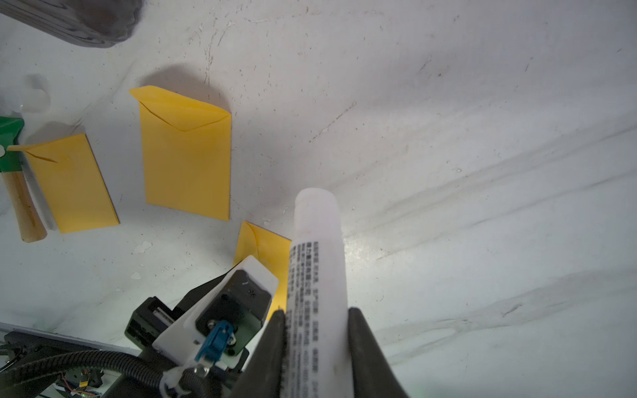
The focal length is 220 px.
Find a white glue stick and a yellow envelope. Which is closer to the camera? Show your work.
White glue stick: pixel (317, 360), depth ≈ 6.8 cm
Yellow envelope: pixel (184, 125), depth ≈ 23.9 cm
Compare the depths: 6.8 < 23.9
Answer: white glue stick
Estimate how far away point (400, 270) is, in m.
0.23
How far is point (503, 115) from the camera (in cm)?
18.3
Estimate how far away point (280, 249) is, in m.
0.25
